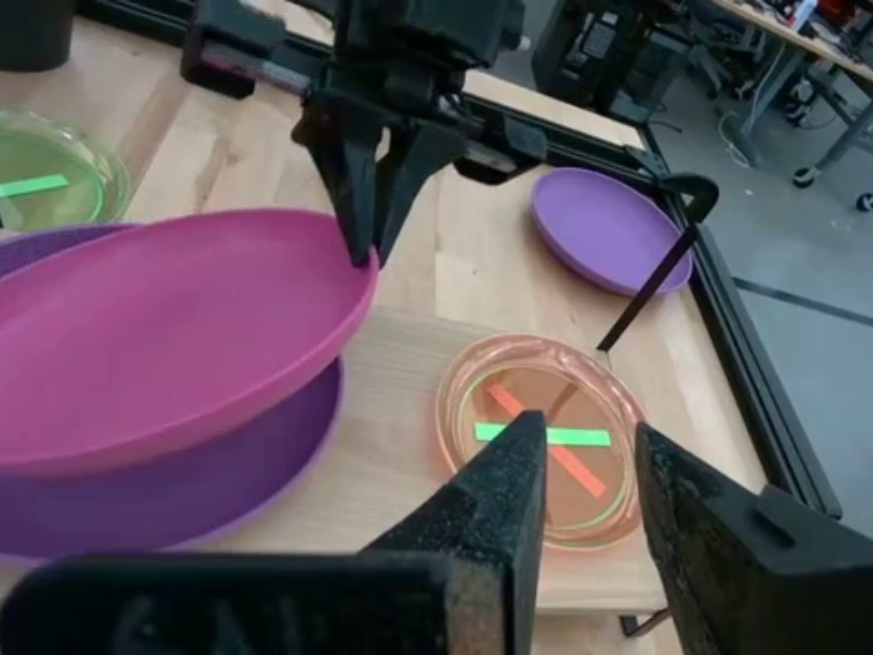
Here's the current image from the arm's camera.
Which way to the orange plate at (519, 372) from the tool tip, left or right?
Left.
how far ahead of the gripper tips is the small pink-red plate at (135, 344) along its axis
14.2 centimetres.
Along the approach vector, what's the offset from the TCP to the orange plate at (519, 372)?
27.5 centimetres.
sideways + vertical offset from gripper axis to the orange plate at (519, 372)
Left: 1.7 centimetres, then down: 11.5 centimetres.
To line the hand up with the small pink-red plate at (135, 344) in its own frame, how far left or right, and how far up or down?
Left: 18.3 centimetres, then down: 4.1 centimetres.
